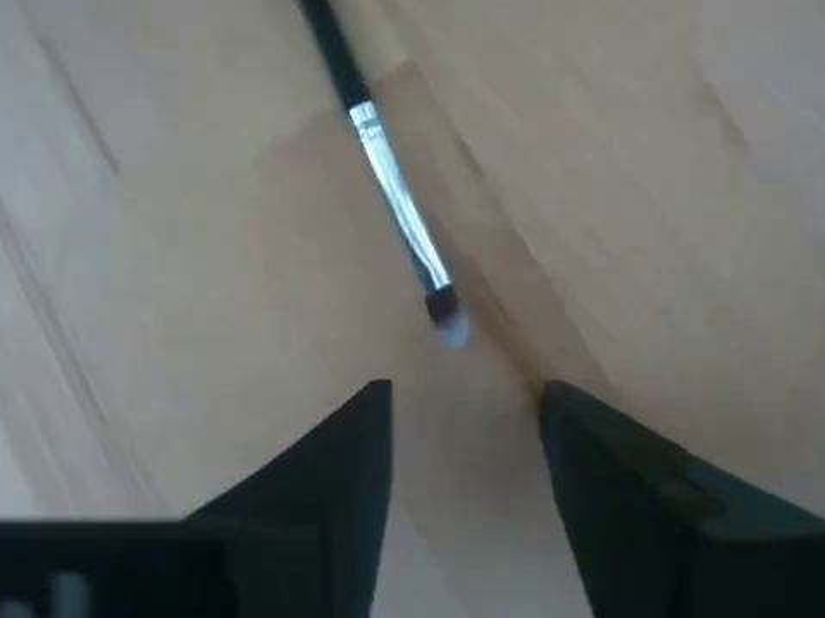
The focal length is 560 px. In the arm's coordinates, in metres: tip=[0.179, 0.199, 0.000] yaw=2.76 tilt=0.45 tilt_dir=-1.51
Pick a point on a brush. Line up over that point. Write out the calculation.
Brush: pixel (448, 315)
Where the gripper would land: (486, 394)
Offset right in the picture ~ -0.008 m
Offset up in the picture ~ 0.018 m
Picture right, in the arm's axes = (cos(yaw), sin(yaw)) = (cos(2.76), sin(2.76)) = (-0.928, 0.372)
Picture up, in the arm's axes = (-sin(yaw), cos(yaw)) = (-0.372, -0.928)
Move = offset right * picture right + offset up * picture up = -0.008 * (-0.928, 0.372) + 0.018 * (-0.372, -0.928) = (0.001, -0.020) m
Target = tip + move = (0.179, 0.199) + (0.001, -0.020) = (0.180, 0.179) m
Distance to move = sqrt(0.001**2 + (-0.020)**2) = 0.02002 m
Lined up before the move (within 0.02 m)? 0.02002 >= 0.02, so no
